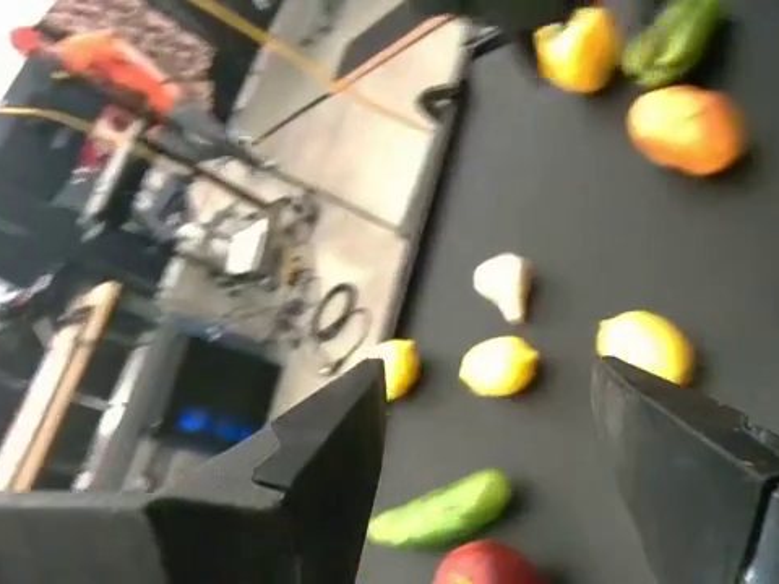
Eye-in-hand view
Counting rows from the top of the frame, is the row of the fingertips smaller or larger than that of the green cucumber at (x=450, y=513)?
smaller
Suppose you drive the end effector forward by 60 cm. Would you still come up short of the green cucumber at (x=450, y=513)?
no
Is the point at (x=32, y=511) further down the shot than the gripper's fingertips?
yes
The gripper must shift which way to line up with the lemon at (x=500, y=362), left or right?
right
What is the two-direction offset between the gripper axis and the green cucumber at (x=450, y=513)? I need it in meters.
0.001 left, then 0.260 down
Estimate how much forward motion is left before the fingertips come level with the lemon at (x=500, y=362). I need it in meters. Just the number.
0.316
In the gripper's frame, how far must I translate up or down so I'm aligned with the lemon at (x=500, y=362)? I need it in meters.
0.155 down
